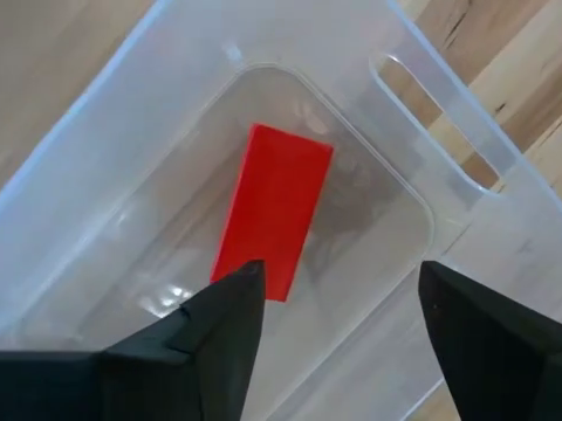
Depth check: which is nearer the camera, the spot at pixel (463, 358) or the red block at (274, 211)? The spot at pixel (463, 358)
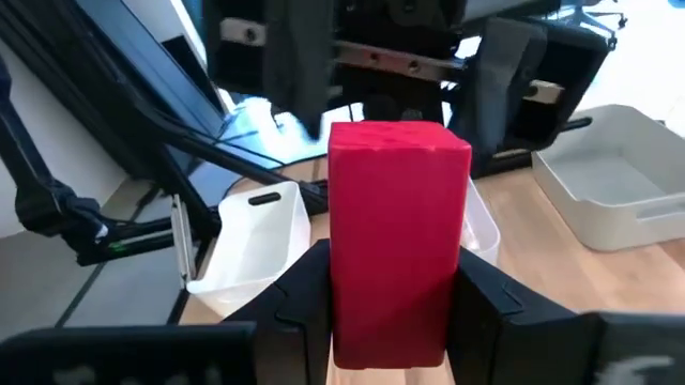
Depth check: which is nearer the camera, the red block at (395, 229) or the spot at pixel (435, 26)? The red block at (395, 229)
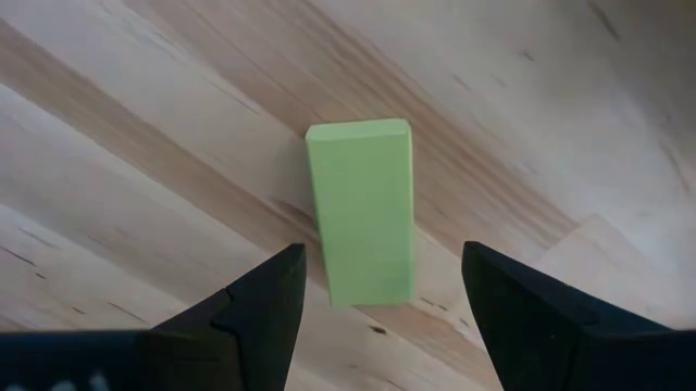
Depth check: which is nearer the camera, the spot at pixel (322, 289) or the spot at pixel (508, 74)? The spot at pixel (508, 74)
